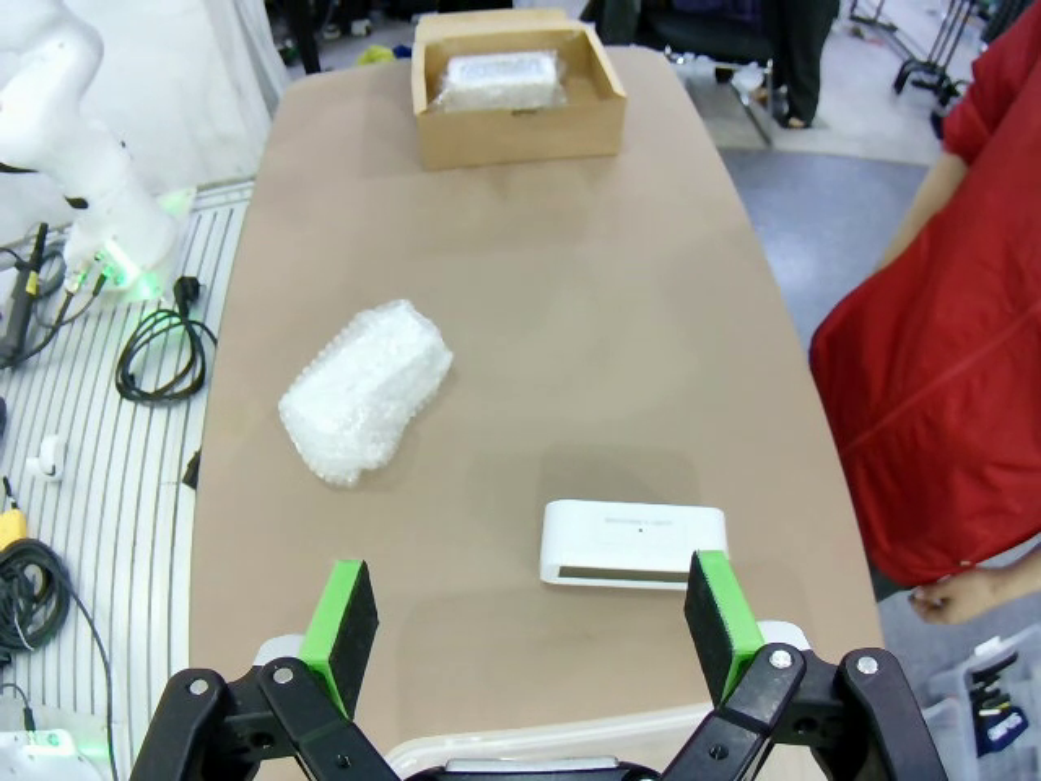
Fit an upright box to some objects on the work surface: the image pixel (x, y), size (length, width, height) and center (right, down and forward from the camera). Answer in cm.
white rectangular device: [602, 544], [12.9, 5.2, 7.2], [8.0, 12.1, 43.0] cm
bubble wrap package: [347, 414], [15.1, 8.7, 8.6], [-12.5, 0.7, 48.6] cm

